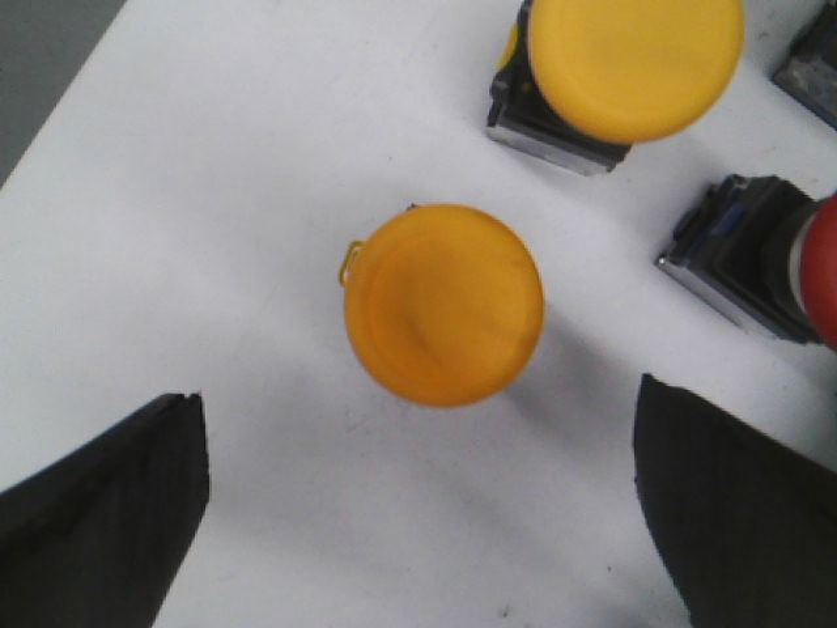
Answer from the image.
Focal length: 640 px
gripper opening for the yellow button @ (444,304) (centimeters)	3.8
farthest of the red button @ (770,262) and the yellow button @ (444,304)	red button
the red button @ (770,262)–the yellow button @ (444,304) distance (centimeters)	7.6
